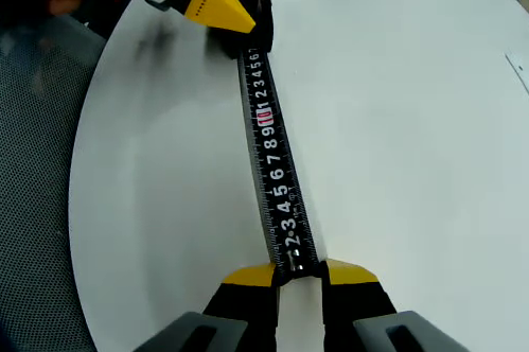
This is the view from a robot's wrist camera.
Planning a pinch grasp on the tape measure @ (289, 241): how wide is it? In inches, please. 1.0 in
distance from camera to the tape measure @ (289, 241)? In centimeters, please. 11.7 cm
